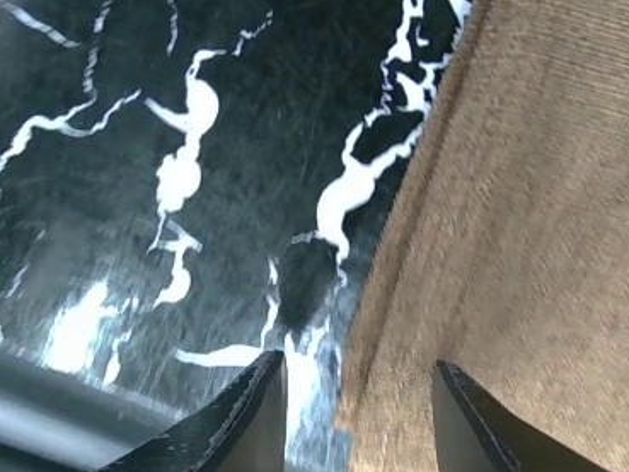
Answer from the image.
- camera proximity point <452, 295> vs point <111, 409>: point <452, 295>
- camera proximity point <198, 430> vs point <162, 304>: point <198, 430>
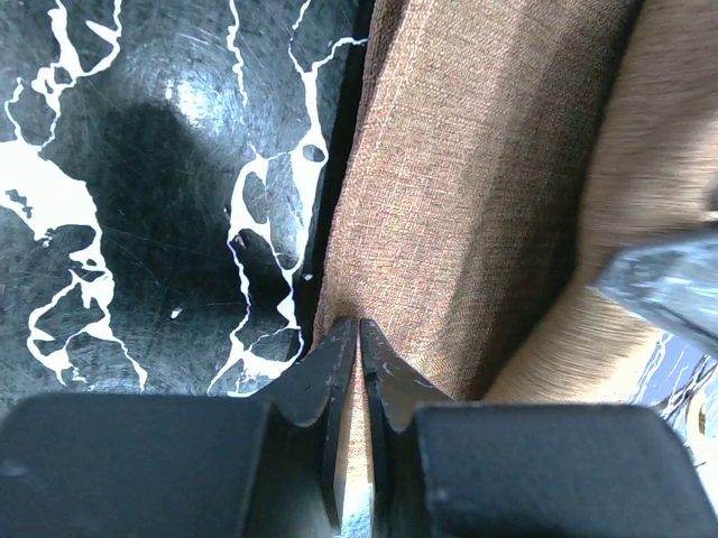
- camera proximity point <517, 271> vs point <195, 233>: point <195, 233>
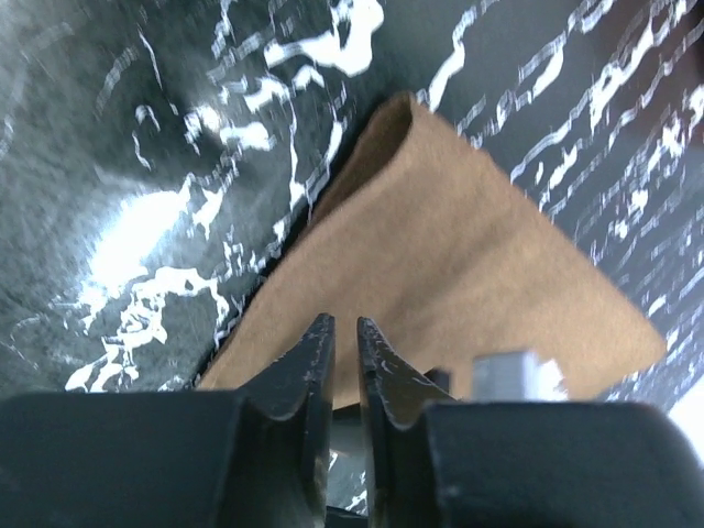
- camera proximity point <413, 311> vs point <263, 330>: point <263, 330>
